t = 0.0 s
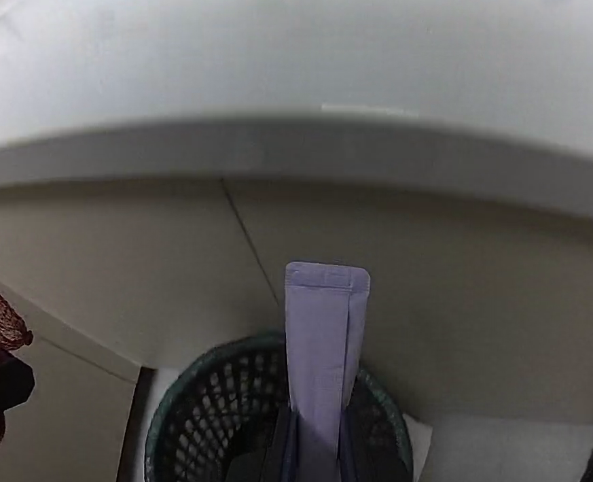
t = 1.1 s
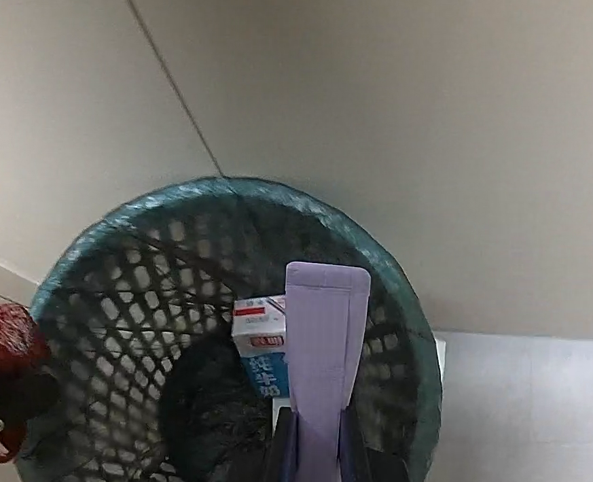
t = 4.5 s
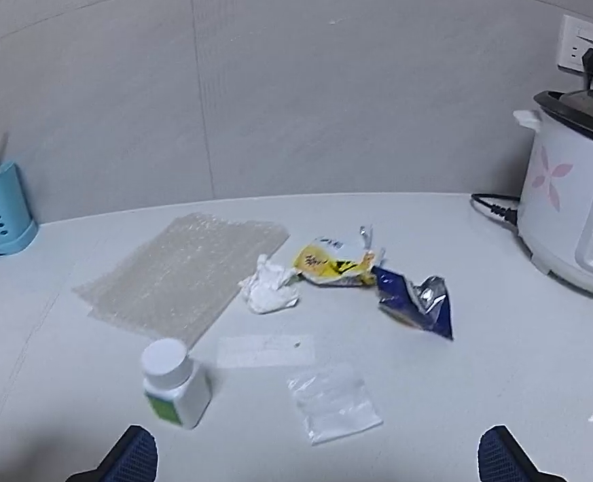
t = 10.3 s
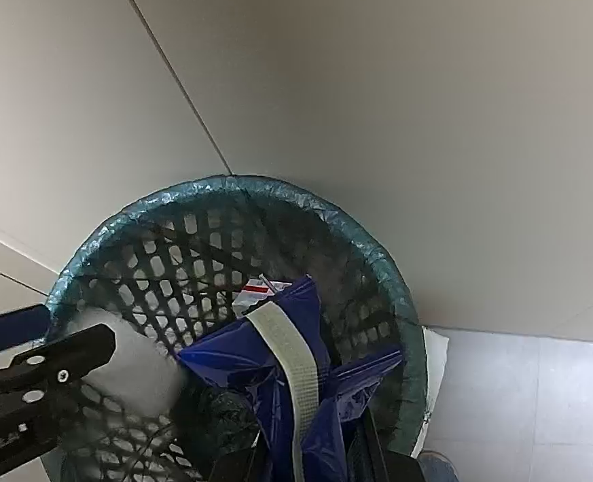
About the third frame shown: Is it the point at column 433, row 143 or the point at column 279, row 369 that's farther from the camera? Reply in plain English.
It's the point at column 433, row 143.

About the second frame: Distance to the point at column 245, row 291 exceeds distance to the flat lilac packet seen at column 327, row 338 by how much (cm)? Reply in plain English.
Depth difference is 25.5 centimetres.

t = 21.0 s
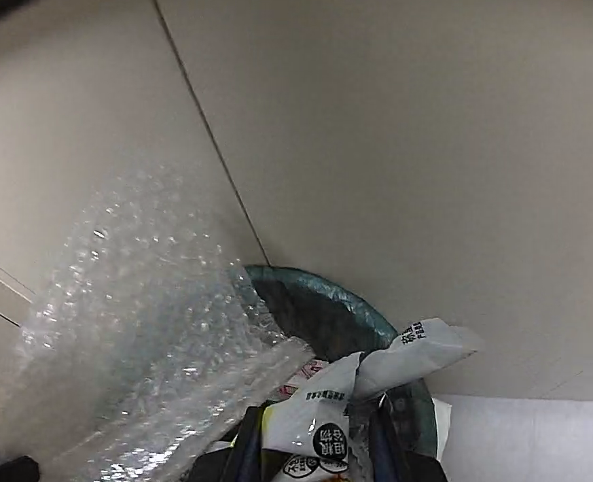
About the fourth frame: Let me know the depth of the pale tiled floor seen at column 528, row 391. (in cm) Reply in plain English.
Approximately 64.7 centimetres.

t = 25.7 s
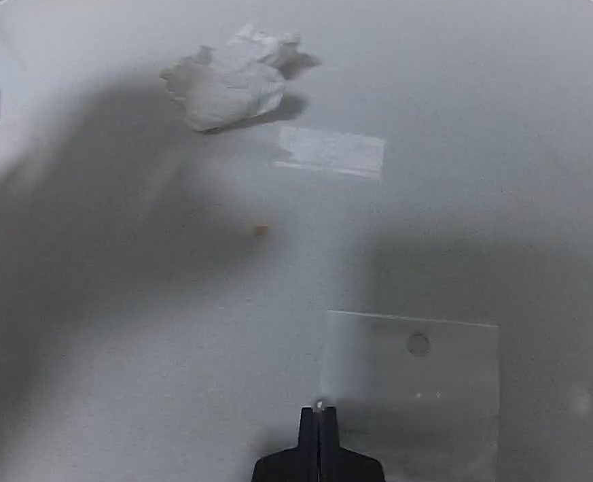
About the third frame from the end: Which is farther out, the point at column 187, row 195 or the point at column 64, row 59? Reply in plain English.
That's the point at column 187, row 195.

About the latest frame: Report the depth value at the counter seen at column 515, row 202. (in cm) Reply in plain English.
Roughly 15.8 centimetres.

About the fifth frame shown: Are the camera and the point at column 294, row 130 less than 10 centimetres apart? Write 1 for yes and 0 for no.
0

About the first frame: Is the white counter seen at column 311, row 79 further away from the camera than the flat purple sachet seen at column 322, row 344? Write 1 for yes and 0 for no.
1

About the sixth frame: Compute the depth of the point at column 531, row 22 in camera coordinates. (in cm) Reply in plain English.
23.2 centimetres or so.

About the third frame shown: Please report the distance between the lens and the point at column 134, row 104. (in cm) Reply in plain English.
Estimated at 55.2 centimetres.

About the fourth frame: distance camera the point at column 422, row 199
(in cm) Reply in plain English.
About 29.5 centimetres.

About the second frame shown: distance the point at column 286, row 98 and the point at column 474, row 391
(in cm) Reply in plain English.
roughly 65.1 centimetres

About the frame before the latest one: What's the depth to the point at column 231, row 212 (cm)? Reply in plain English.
I'd say 29.4 centimetres.

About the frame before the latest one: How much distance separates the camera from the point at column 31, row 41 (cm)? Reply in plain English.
Somewhere near 17.1 centimetres.

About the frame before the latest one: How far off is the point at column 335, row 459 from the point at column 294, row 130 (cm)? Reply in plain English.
The distance is about 16.8 centimetres.

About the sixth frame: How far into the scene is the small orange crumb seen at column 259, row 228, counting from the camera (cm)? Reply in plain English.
I'd estimate 15.9 centimetres.

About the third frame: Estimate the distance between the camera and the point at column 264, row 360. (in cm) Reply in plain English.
It's roughly 37.2 centimetres from the lens.

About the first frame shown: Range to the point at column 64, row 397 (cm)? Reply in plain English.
Roughly 64.0 centimetres from the viewpoint.

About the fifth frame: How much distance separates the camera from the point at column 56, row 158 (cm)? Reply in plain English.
Its depth is about 25.8 centimetres.

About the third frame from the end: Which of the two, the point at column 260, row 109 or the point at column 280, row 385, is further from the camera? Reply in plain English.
The farther one is the point at column 260, row 109.

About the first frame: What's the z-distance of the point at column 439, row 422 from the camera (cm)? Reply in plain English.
81.7 centimetres from the camera.

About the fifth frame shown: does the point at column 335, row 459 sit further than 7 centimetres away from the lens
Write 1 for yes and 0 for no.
1

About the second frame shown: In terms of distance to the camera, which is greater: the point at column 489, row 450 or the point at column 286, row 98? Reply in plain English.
the point at column 489, row 450

